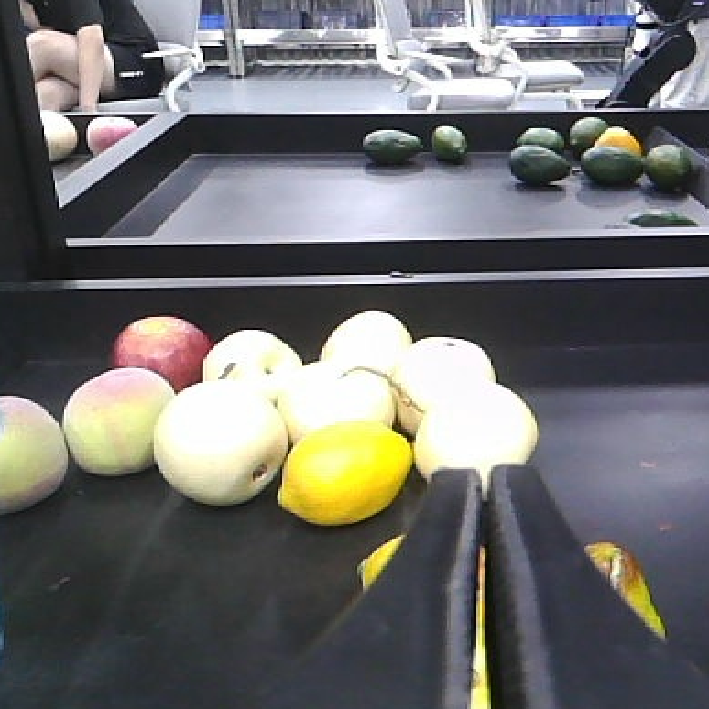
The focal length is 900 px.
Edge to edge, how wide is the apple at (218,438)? About 86 millimeters
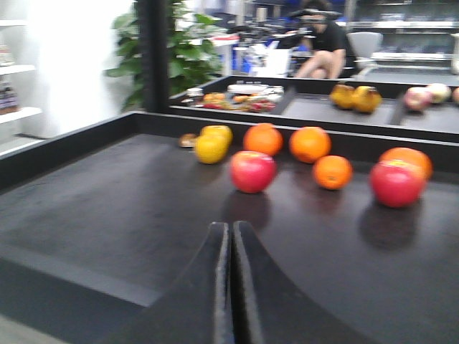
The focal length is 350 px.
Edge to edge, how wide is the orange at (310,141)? About 103 millimeters
